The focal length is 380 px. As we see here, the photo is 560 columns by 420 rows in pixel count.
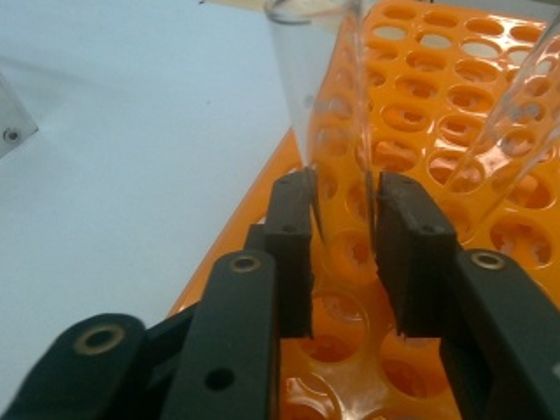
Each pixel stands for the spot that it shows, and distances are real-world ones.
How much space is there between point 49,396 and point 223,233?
57 mm

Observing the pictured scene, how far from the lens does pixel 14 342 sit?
150mm

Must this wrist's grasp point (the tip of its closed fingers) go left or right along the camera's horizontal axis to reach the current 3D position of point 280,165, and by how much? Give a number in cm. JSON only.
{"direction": "left", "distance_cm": 1.9}

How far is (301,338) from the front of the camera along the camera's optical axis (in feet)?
0.270

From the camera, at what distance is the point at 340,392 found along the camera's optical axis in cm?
8.5

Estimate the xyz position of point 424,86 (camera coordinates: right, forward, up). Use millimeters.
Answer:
(63, 160, 54)

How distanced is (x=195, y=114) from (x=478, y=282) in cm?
20.1

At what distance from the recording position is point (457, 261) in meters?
0.069

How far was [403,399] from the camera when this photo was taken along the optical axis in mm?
83

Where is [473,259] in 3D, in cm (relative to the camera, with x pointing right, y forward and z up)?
(3.7, 6.9, -1.0)

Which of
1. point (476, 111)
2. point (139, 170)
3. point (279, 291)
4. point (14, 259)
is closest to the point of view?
point (279, 291)

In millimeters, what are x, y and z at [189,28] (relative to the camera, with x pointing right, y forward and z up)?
(-68, 299, 140)

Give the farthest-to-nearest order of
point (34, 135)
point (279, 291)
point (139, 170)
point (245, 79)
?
point (245, 79), point (34, 135), point (139, 170), point (279, 291)

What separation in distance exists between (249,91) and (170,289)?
13.9cm

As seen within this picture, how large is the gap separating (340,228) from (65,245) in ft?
0.461

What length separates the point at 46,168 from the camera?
0.208 m

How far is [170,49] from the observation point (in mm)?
280

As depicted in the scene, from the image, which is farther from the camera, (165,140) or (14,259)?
(165,140)

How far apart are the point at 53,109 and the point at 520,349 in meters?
0.267

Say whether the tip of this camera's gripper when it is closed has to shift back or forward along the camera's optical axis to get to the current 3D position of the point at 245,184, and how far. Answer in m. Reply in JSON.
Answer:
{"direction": "forward", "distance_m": 0.083}

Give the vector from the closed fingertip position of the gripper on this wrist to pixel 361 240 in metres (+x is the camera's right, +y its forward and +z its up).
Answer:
(0.000, -0.022, -0.001)

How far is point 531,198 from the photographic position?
0.118 meters

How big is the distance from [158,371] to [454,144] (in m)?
0.121

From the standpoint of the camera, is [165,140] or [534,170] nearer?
[534,170]

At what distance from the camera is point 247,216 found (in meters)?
0.107

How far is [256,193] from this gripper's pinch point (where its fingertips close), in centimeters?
3.2

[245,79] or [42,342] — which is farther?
[245,79]
